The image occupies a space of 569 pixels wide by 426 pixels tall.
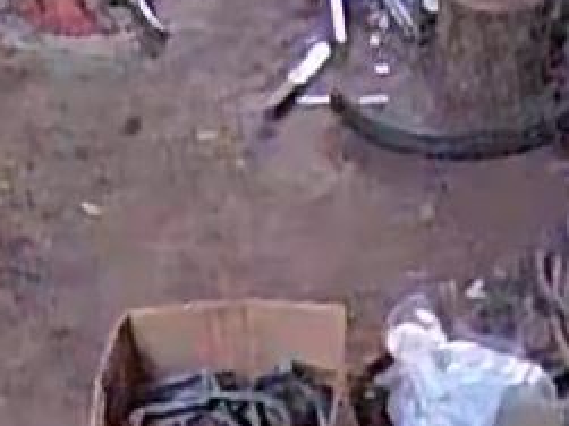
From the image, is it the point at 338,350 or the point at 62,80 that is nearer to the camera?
the point at 338,350

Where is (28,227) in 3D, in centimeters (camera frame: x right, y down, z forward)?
(-45.5, 2.6, 258.2)

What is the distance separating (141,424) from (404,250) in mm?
914

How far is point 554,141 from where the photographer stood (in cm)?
265.7

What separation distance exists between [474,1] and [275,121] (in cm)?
41.0

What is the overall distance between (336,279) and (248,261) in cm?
16.5

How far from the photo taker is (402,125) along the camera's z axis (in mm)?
2650

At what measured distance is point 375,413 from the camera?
178.0 centimetres

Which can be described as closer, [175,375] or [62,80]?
[175,375]

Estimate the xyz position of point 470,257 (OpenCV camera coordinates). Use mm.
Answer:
(308, 75, 2524)

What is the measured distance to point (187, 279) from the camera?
2384mm

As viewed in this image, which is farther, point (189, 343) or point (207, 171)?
point (207, 171)

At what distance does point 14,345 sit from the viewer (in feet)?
6.55

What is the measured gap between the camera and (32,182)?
100.13 inches

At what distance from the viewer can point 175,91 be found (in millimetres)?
2733

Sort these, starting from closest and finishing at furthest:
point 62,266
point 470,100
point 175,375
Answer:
point 175,375, point 62,266, point 470,100

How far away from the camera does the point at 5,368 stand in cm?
196.9

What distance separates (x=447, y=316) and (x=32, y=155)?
0.88 m

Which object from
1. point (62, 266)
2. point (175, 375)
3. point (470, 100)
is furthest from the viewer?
point (470, 100)

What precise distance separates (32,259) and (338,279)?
0.53 metres

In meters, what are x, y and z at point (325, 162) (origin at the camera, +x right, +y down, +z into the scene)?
(0.070, -0.089, 2.610)

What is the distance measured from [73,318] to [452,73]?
32.06 inches

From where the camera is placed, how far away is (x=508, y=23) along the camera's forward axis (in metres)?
2.69
